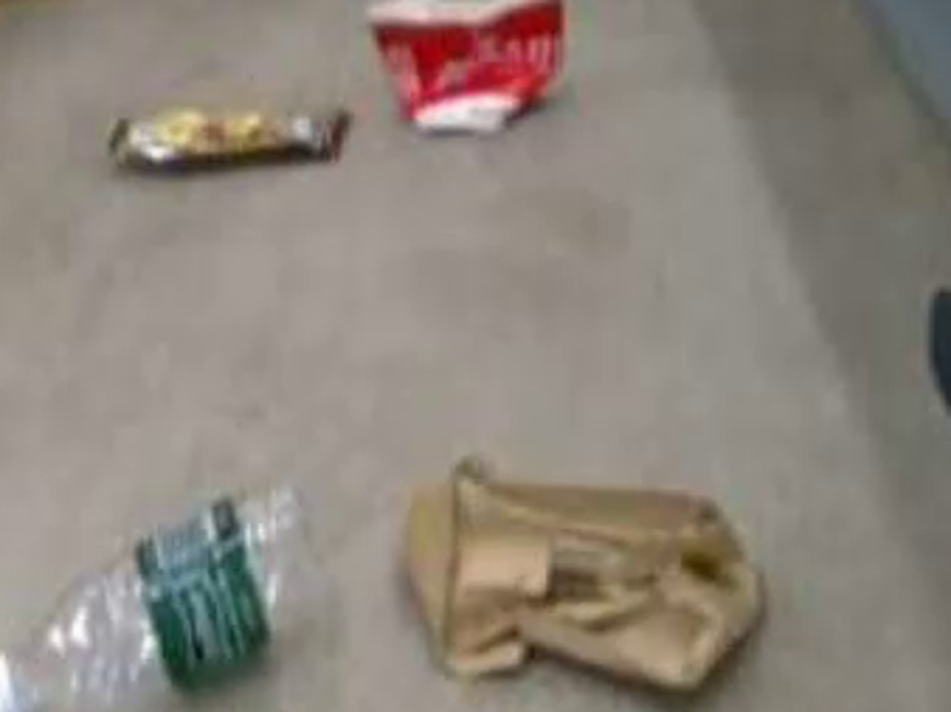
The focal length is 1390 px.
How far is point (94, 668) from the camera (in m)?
0.708
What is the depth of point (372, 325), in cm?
94.8
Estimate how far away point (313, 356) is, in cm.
93.1
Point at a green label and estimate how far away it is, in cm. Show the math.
Location: (206, 606)
Edge pixels: (151, 612), (254, 583)
Span in the image = √((254 − 151)² + (612 − 583)²) = 107 px
Actual span ≈ 5.1 cm
Distance from the camera = focal length × actual span / span in the image = 1390 × 5.1 / 107 = 66.3 cm
